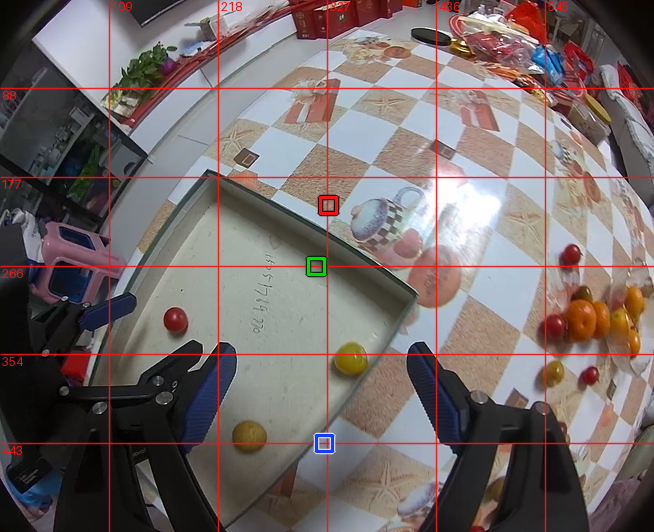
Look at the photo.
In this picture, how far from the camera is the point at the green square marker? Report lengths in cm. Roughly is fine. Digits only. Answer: 20
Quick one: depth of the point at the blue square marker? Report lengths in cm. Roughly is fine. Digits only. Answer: 17
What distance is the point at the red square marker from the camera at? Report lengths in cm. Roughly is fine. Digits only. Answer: 21
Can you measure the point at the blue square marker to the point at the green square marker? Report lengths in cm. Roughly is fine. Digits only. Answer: 14
